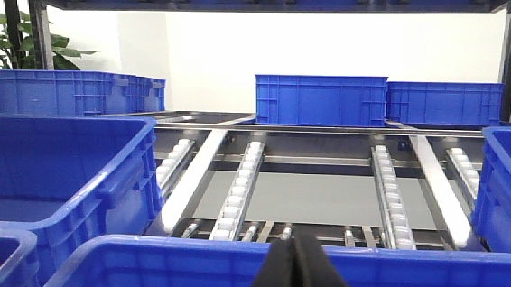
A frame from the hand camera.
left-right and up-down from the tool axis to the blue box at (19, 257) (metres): left by 0.252, down by 0.170
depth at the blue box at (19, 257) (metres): 0.416
